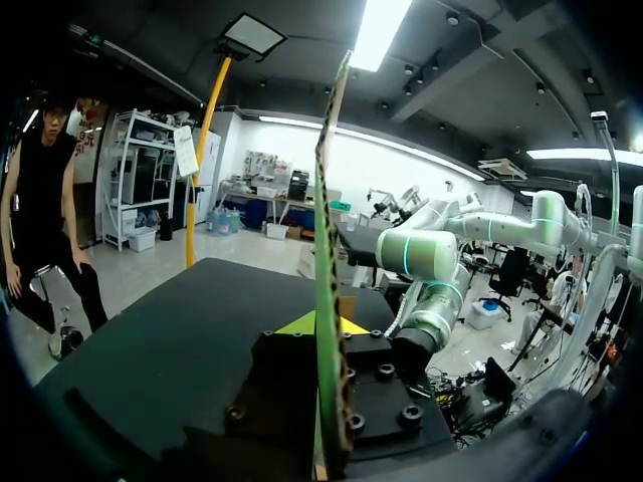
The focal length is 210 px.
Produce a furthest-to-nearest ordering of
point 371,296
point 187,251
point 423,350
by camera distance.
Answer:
point 187,251 → point 371,296 → point 423,350

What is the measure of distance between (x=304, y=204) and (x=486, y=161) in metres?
4.40

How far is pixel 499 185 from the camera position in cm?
451.0

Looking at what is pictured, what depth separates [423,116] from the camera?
154.59 inches

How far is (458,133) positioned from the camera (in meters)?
4.00

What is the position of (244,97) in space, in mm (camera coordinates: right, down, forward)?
(-1846, -3229, 3973)

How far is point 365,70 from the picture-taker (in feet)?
9.15

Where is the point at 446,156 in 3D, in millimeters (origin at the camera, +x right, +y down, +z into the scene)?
(2995, -1929, 4282)

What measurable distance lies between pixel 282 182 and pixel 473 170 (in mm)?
4941

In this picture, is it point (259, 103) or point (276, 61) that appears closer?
point (276, 61)

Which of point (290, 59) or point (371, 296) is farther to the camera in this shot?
point (290, 59)

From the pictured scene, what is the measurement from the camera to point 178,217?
10.455ft

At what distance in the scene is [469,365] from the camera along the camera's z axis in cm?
125.2

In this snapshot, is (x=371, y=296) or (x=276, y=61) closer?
(x=371, y=296)

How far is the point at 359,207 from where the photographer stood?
4837 millimetres

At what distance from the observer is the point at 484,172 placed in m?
4.34

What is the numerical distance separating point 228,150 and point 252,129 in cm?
87.8

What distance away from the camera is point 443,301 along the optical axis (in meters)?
0.34

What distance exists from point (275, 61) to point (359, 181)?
3.21 metres

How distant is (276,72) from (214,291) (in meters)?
4.49

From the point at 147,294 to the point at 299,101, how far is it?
4824 mm

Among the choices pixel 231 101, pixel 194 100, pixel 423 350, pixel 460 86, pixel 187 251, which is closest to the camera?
pixel 423 350

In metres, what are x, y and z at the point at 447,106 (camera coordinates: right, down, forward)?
(2.456, -2.545, 3.100)
